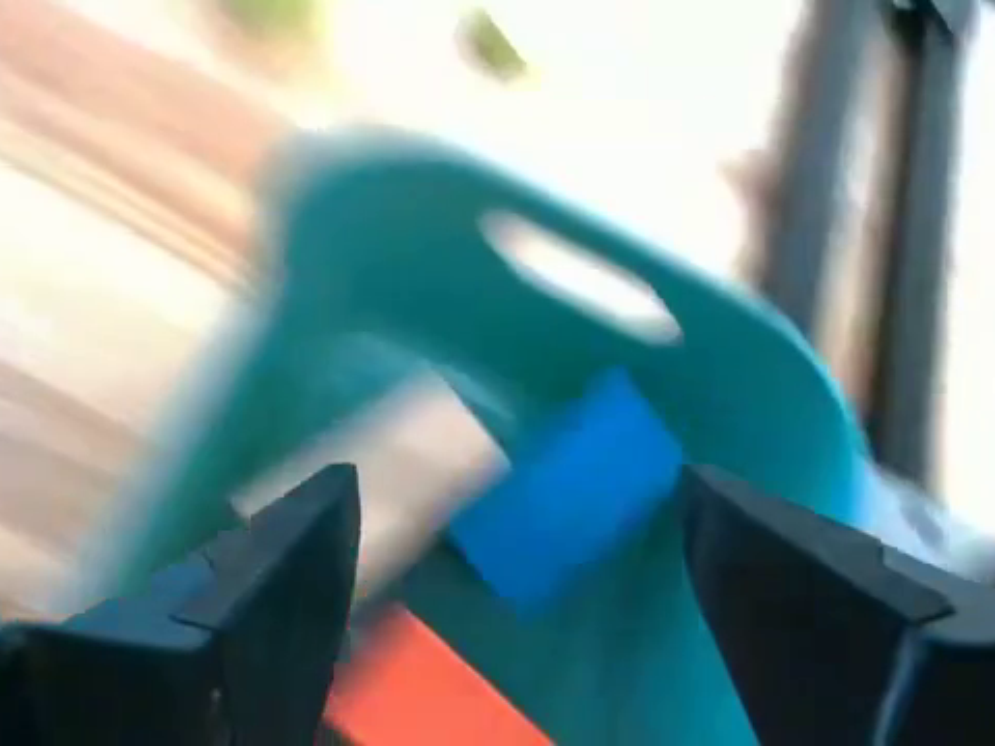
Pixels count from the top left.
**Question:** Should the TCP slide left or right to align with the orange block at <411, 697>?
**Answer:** From what I can see, left.

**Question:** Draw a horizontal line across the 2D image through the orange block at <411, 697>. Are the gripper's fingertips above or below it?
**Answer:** In the 2D image, the gripper's fingertips are above the orange block at <411, 697>.

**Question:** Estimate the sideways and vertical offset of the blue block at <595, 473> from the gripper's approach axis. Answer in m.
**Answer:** The in-plane displacement from the gripper axis to the blue block at <595, 473> amounts to 0.026 m to the right and 0.036 m down.

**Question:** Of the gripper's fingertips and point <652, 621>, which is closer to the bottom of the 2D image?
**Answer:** Point <652, 621> is nearer the bottom of the 2D image than the gripper's fingertips.

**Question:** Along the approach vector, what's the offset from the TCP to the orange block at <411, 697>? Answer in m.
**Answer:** Approximately 0.026 m.

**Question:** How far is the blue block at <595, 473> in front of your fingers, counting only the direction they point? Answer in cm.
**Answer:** Estimated 7.1 cm.

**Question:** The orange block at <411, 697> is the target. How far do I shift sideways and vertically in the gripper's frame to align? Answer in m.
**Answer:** The gripper should go 0.023 m to the left and 0.071 m down.

